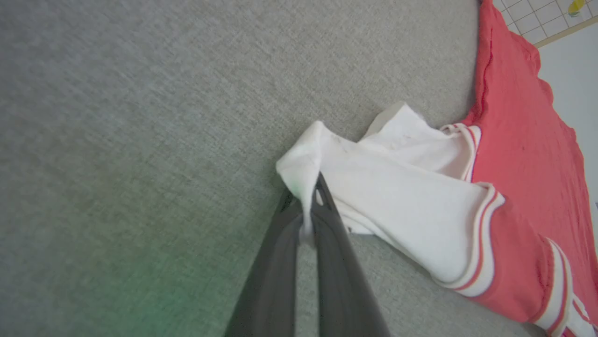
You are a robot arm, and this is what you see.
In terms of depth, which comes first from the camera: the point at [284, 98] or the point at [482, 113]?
The point at [284, 98], by the look of it.
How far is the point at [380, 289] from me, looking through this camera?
12.1 cm or so.
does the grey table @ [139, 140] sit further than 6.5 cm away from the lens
yes
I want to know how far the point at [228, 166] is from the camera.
Roughly 9.3 cm.
